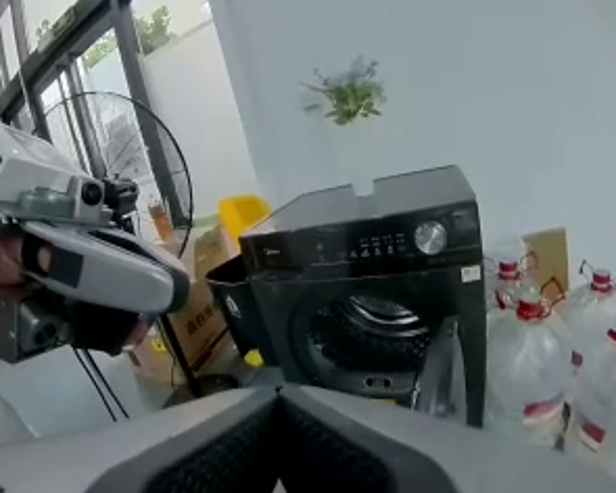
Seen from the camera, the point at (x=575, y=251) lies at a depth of 45.9 inches.
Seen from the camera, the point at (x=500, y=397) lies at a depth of 30.5 inches.
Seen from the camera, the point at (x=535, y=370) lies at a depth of 28.2 inches.
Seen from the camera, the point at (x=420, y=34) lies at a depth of 43.2 inches.
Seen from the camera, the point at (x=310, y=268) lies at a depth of 30.4 inches.
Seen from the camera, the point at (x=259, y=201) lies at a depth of 60.0 inches.
